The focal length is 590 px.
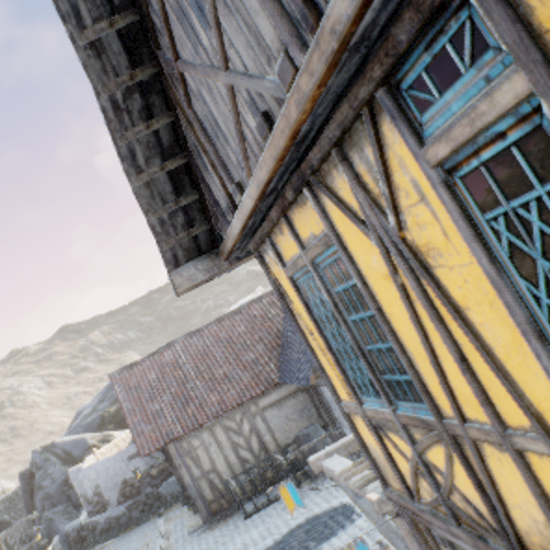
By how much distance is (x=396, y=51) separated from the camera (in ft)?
8.17

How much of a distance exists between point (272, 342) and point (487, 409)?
19.2m

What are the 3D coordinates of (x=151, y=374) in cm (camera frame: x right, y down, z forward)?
(-485, 380, 2242)

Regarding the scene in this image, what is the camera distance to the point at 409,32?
2362 mm

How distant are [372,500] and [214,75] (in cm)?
479

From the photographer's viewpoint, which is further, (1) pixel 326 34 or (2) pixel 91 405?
(2) pixel 91 405

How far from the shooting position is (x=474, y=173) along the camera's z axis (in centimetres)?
253

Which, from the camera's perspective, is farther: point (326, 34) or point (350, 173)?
point (350, 173)

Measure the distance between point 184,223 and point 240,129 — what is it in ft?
8.21

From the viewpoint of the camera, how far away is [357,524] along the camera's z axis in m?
14.2

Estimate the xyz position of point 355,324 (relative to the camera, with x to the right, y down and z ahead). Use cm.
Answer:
(58, 37, 470)

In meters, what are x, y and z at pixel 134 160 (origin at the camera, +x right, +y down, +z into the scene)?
(-1.39, -1.11, 5.61)

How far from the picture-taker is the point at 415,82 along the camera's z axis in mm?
2567

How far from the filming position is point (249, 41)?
3187mm

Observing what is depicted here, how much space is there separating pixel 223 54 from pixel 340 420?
17.1 metres

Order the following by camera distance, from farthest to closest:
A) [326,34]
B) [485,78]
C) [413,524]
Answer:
[413,524] > [326,34] > [485,78]

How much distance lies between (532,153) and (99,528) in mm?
26929

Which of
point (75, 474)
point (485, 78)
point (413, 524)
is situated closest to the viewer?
point (485, 78)

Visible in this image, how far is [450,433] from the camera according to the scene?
4017 mm

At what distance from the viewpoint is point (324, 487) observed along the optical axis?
1786 centimetres

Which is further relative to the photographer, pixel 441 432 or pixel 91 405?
pixel 91 405

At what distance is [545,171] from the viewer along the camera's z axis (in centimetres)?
219

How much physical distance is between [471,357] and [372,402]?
2082 mm
